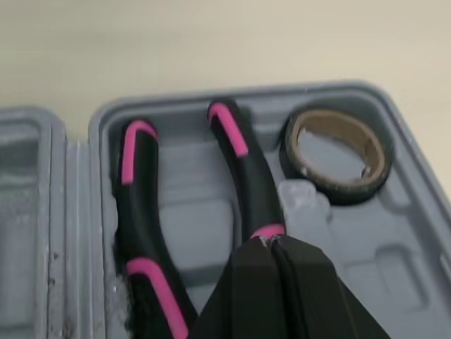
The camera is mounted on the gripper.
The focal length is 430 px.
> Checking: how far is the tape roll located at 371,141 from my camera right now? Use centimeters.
17.0 cm
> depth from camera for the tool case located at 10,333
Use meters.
0.121 m
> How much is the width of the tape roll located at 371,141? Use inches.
1.6 in
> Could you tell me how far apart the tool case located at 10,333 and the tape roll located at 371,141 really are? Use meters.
0.143 m
